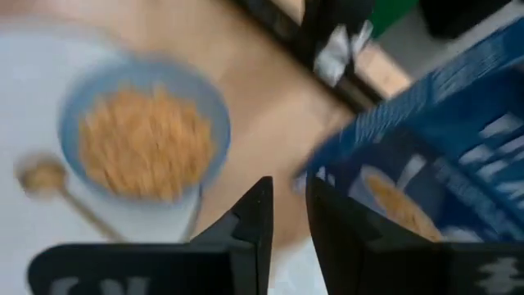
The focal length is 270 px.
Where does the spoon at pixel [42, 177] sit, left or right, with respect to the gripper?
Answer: left
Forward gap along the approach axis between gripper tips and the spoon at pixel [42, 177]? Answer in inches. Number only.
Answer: 6.1
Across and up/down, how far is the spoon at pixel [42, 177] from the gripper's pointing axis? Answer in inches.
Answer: left by 9.6; down by 2.9
